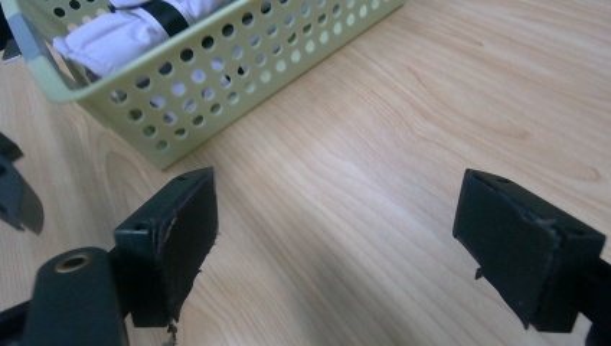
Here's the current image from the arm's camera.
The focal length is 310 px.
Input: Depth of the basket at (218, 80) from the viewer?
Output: ~21.1 cm
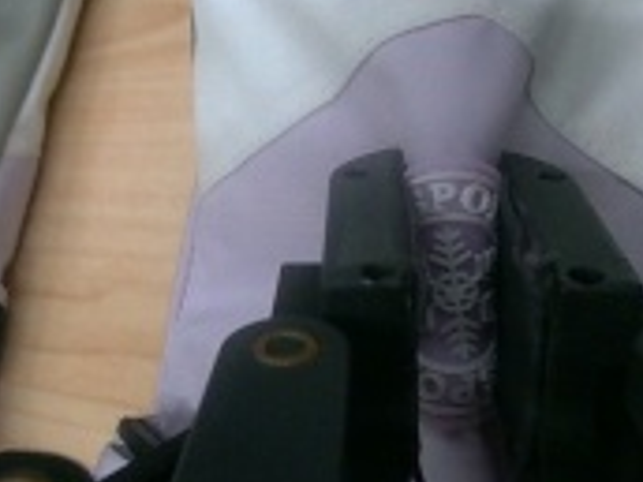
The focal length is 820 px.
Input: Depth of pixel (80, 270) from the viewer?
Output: ~23.5 cm
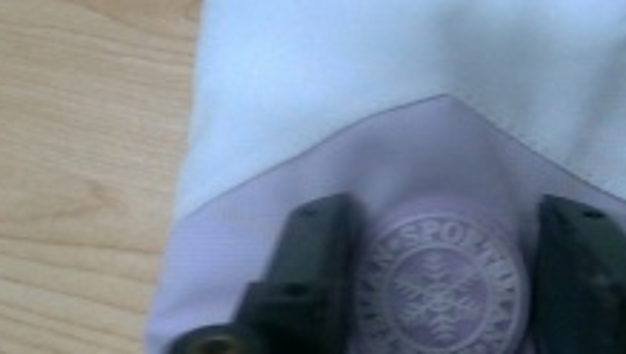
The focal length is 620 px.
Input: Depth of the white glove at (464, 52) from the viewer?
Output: ~9.3 cm
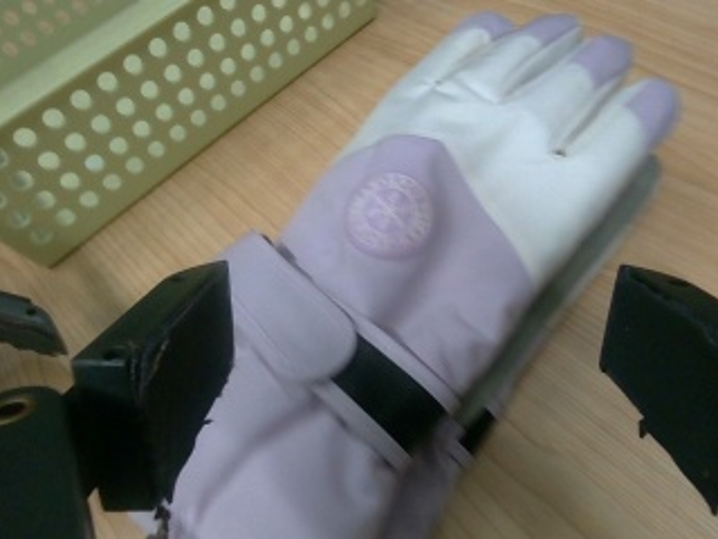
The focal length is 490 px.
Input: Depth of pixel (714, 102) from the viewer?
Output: ~25.1 cm
